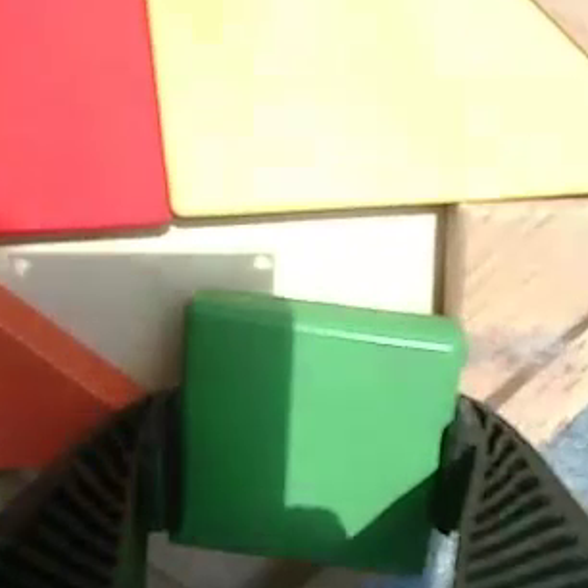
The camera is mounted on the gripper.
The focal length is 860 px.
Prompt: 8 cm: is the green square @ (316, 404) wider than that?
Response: No

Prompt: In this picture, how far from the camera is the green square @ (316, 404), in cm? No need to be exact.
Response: Approx. 11 cm

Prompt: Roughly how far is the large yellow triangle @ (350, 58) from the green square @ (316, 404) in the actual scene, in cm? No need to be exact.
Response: Approx. 4 cm

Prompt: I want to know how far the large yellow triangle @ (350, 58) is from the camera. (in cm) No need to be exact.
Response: Approx. 11 cm

